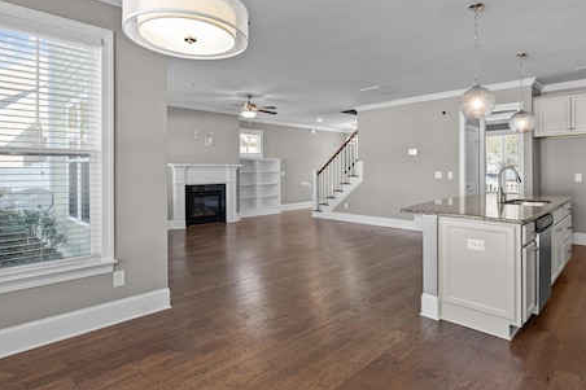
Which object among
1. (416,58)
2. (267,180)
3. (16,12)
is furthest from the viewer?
(267,180)

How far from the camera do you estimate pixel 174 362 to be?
2.50 metres

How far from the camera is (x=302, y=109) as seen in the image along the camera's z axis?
8.20 m

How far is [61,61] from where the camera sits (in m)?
2.72

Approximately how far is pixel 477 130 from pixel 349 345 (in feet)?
18.6

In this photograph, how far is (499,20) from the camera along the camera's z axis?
3143 millimetres

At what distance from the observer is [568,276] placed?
3.95 meters

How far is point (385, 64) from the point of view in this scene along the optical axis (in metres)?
4.64

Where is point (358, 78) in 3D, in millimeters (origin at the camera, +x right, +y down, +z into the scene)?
(1062, -1869, 5385)

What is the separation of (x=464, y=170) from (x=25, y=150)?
6139 mm

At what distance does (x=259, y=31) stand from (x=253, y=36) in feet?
0.56

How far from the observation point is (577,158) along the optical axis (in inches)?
209

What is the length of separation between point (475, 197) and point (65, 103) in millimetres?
4241

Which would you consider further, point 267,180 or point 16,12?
point 267,180

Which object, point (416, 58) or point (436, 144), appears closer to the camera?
point (416, 58)

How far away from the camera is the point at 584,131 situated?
481cm

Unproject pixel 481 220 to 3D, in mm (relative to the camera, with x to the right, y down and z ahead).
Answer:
(1502, 200, 2680)

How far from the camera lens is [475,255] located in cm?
276

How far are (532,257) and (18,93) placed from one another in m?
4.02

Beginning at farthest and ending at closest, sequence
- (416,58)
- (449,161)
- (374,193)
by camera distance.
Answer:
(374,193), (449,161), (416,58)

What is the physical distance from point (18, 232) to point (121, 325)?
1039 mm

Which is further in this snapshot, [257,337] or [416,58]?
[416,58]

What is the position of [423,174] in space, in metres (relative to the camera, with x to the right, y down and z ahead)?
(2.65, -0.43, 6.84)
